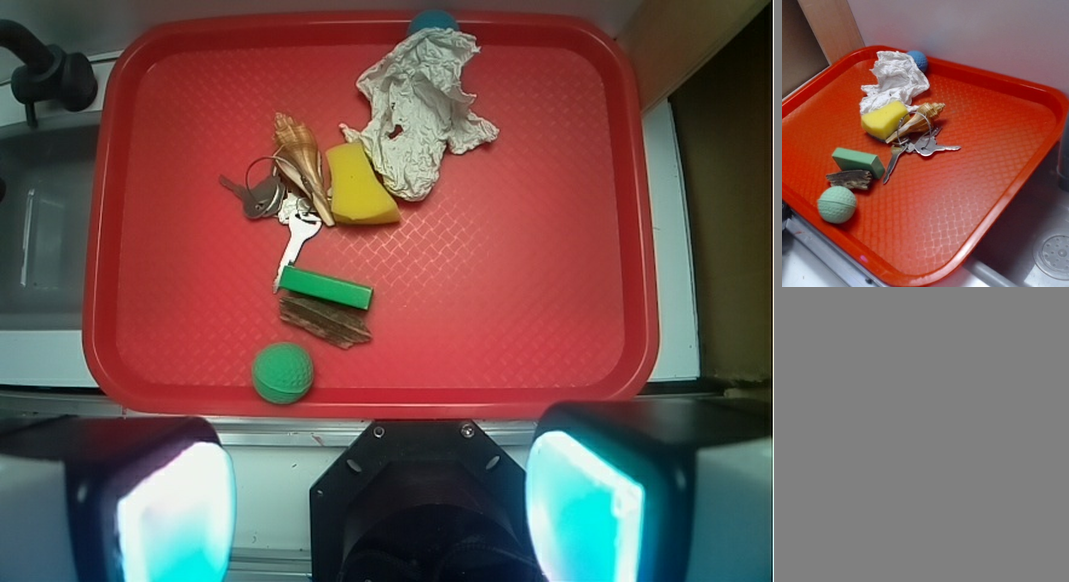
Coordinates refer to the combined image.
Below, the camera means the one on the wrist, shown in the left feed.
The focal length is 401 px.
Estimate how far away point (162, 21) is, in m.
0.32
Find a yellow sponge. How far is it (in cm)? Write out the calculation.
Location: (358, 194)
Edges: (360, 143), (366, 225)
Apparent span = √((366 - 360)² + (225 - 143)²) = 82 px
Actual span ≈ 6.5 cm
Depth = focal length × actual span / apparent span = 401 × 6.5 / 82 = 31.8 cm
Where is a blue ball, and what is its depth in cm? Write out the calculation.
Location: (432, 21)
Edges: (410, 23), (455, 19)
Apparent span = √((455 - 410)² + (23 - 19)²) = 45 px
Actual span ≈ 3.6 cm
Depth = focal length × actual span / apparent span = 401 × 3.6 / 45 = 32.1 cm
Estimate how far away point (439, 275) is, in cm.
30.9
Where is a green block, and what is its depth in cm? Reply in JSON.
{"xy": [324, 286], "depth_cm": 29.4}
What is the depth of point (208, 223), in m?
0.32
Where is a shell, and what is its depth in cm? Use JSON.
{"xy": [300, 152], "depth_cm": 30.5}
